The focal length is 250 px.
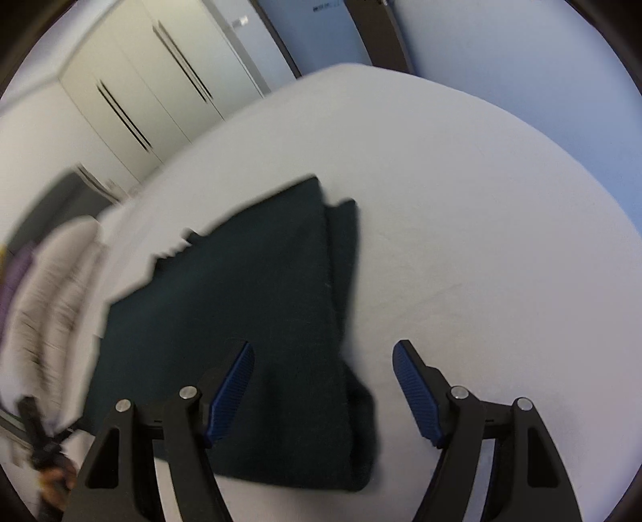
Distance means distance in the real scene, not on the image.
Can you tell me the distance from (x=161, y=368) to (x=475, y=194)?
341mm

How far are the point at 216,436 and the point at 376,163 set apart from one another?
0.26m

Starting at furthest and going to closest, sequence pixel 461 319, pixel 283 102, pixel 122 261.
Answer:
pixel 283 102
pixel 122 261
pixel 461 319

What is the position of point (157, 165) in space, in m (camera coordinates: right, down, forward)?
(-1.713, -1.106, 1.947)

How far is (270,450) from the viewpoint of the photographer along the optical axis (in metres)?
0.11

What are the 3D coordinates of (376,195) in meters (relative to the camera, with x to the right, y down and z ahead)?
(0.049, -0.069, 0.210)

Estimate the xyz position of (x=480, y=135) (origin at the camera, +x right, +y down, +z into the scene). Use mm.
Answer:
(179, -154, 201)

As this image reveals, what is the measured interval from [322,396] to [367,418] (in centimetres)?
2.9

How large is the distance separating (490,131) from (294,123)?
40.3cm

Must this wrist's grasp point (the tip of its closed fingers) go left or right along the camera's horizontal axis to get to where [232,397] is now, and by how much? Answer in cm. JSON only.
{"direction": "left", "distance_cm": 3.7}

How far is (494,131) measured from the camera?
0.20 meters

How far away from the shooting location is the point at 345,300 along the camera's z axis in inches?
6.28

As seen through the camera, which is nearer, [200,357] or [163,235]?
[200,357]

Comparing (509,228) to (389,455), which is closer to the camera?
(389,455)

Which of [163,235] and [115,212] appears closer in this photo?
[163,235]

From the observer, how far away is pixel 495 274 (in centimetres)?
12.4

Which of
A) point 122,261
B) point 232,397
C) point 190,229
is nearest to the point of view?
point 232,397

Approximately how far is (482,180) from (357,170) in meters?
0.13

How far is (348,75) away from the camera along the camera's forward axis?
63.9 centimetres

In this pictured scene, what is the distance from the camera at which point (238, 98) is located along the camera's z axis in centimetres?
180.7

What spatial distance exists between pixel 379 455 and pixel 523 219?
0.18 metres

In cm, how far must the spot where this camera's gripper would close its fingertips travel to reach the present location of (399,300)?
5.1

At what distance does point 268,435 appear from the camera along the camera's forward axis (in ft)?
0.39

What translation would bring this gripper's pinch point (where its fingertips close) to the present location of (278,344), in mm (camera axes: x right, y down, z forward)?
(-31, 13, 29)

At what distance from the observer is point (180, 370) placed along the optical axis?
18.8cm

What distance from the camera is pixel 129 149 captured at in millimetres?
1681

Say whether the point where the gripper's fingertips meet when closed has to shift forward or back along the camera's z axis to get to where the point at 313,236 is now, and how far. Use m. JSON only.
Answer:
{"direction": "forward", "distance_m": 0.079}
